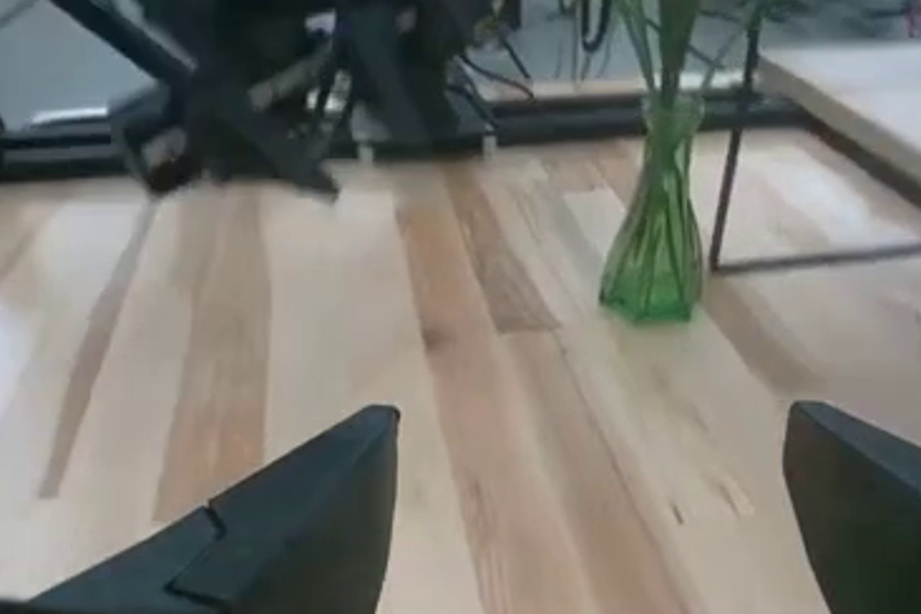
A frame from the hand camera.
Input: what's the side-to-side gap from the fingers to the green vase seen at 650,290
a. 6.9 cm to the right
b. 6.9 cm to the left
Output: a. 6.9 cm to the right
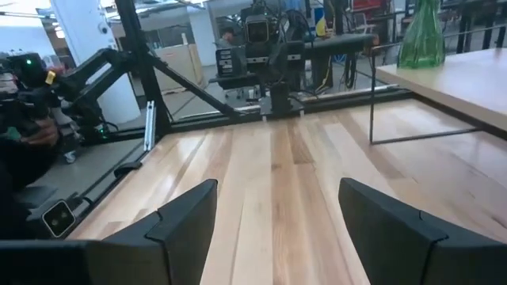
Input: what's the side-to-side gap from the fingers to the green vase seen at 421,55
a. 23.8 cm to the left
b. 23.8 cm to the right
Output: b. 23.8 cm to the right
